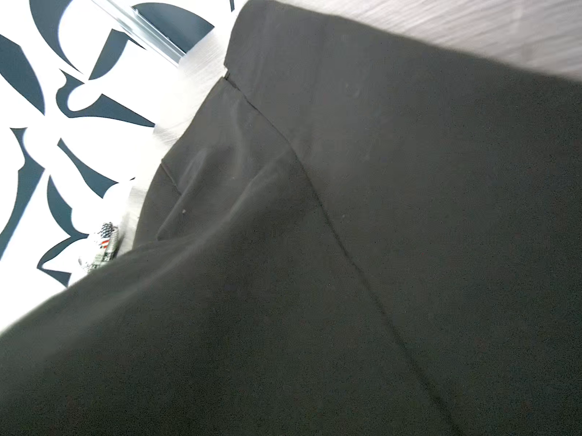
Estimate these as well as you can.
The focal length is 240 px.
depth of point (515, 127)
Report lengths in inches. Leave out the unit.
3.4
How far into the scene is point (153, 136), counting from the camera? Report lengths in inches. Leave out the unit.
18.9
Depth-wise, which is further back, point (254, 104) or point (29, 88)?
point (29, 88)
